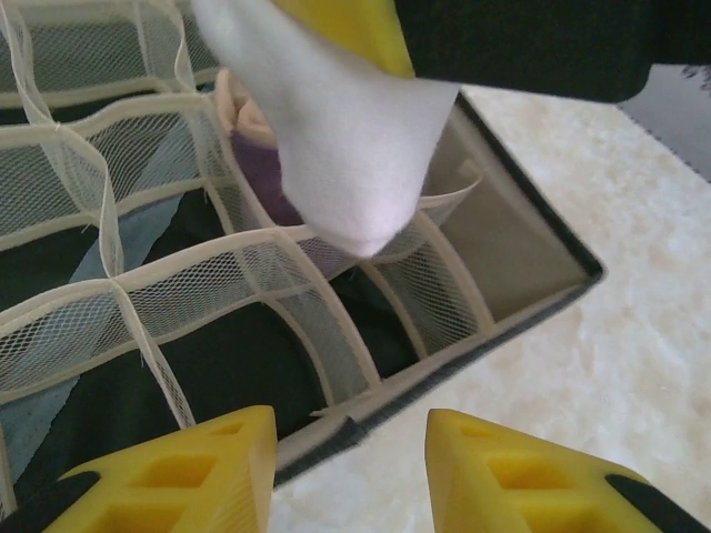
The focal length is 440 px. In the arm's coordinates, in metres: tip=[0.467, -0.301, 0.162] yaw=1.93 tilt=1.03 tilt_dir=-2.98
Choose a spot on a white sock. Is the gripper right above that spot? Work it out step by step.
White sock: pixel (357, 128)
Spot straight below the gripper: (308, 455)
Error right in the picture ≈ -0.013 m (measured in the arm's xy plane; from this camera angle, the point appears right of the landing spot)
Error up in the picture ≈ 0.046 m
Picture right, in the arm's axes = (cos(yaw), sin(yaw)) = (cos(1.93), sin(1.93)) = (-0.352, 0.936)
Picture up, in the arm's axes = (-sin(yaw), cos(yaw)) = (-0.936, -0.352)
Move = error right · picture right + error up · picture up = -0.013 · (-0.352, 0.936) + 0.046 · (-0.936, -0.352) = (-0.038, -0.028) m
Target = tip + move = (0.467, -0.301) + (-0.038, -0.028) = (0.429, -0.329) m
Length of the move = √((-0.038)² + (-0.028)²) = 0.047 m
Lined up (within 0.02 m)? 0.047 ≥ 0.02, so no
